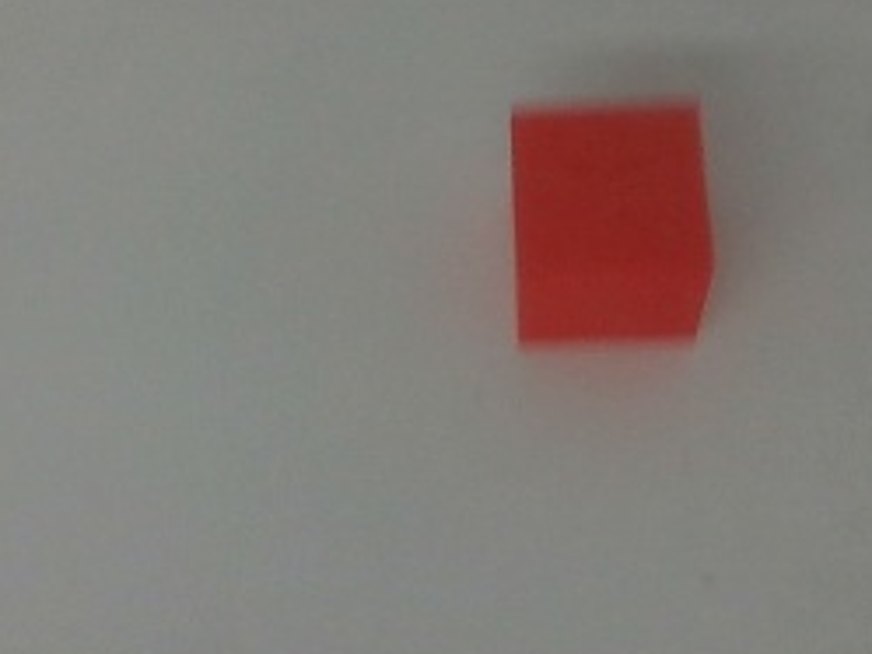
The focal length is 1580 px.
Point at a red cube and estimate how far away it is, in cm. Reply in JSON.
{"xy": [607, 155], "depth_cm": 42.0}
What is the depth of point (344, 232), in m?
0.47
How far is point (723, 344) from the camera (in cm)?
44.8
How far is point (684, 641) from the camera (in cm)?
41.3
